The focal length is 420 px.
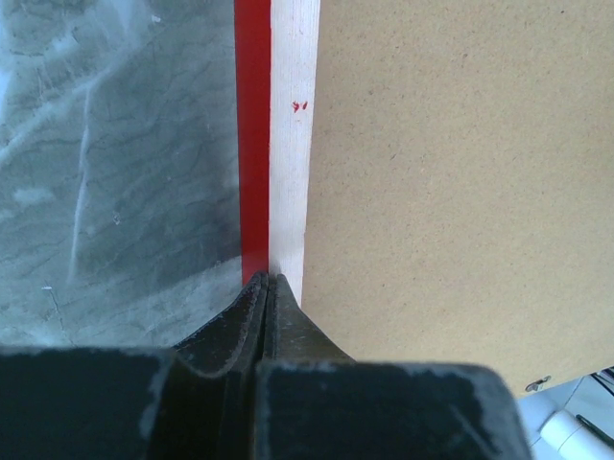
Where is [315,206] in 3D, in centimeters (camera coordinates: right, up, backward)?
(0.3, 0.9, -15.5)

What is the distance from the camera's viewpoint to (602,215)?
239 millimetres

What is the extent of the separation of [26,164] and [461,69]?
143 millimetres

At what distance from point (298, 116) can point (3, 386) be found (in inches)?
4.27

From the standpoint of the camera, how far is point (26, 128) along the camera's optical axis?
0.327 feet

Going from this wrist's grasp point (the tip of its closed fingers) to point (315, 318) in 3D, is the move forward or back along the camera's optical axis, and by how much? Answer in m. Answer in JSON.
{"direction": "forward", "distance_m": 0.040}

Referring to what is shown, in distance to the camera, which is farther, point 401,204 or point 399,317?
point 399,317

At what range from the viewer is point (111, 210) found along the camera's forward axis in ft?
0.402

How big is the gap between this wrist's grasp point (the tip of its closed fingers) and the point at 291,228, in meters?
0.020

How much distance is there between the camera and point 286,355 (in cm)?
7.7

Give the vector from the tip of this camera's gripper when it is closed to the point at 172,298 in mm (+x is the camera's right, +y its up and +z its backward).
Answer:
(-37, -7, -2)

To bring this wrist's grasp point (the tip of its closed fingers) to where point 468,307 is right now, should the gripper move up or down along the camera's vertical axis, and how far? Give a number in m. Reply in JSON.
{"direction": "down", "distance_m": 0.025}

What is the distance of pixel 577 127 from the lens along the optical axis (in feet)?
0.628

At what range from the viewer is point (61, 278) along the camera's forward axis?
12.3 centimetres

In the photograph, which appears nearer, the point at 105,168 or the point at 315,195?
the point at 105,168

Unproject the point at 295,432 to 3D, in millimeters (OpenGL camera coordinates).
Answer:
(-1, -15, -30)

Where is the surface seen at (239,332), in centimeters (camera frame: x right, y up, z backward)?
(-1.5, -2.2, -8.9)

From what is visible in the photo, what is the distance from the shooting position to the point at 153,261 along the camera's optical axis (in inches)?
5.48

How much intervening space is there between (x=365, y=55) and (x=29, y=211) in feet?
0.359

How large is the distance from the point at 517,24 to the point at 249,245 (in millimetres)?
127

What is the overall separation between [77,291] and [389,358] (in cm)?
16.7

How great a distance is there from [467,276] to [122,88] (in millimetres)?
183

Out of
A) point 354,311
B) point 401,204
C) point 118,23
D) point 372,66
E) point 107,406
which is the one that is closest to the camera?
point 107,406

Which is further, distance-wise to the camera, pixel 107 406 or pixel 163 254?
pixel 163 254

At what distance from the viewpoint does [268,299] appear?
114 millimetres

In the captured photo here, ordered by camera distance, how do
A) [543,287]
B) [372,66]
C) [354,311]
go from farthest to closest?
[543,287], [354,311], [372,66]

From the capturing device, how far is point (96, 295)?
0.132 meters
